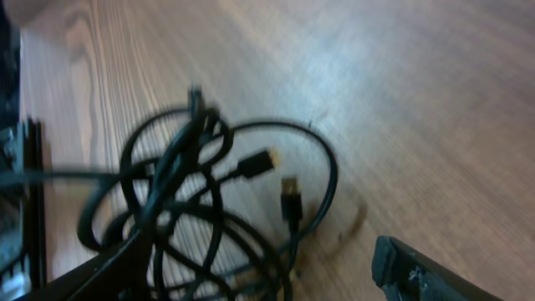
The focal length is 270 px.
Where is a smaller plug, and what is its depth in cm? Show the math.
Location: (290, 196)
Edges: (289, 178), (294, 233)
Apparent size = √((294 - 289)² + (233 - 178)²) = 55 px
Physical size ≈ 4.2 cm
Distance = focal length · physical size / apparent size = 270 · 4.2 / 55 = 20.6 cm
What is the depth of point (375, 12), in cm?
24.9
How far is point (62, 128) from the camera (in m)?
0.42
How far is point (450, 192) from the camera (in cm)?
17.7
